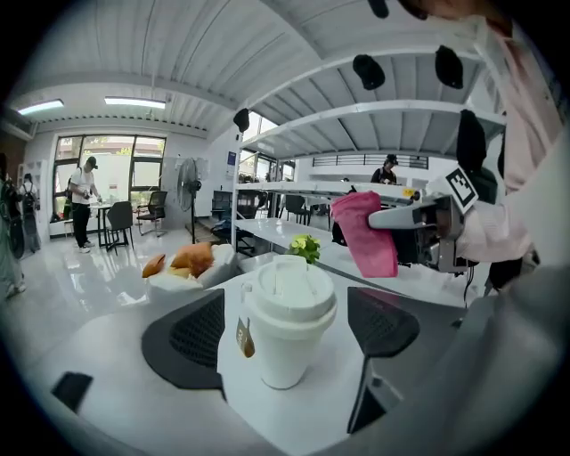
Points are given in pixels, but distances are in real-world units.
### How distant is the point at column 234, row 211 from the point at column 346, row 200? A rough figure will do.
I'd say 1.3 m.

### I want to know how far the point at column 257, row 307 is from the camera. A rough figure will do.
Its depth is about 0.1 m.

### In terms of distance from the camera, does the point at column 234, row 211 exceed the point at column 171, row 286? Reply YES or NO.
YES

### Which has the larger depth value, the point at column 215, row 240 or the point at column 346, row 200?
That's the point at column 215, row 240.

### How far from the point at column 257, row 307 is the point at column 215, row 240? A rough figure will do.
Somewhere around 2.5 m.

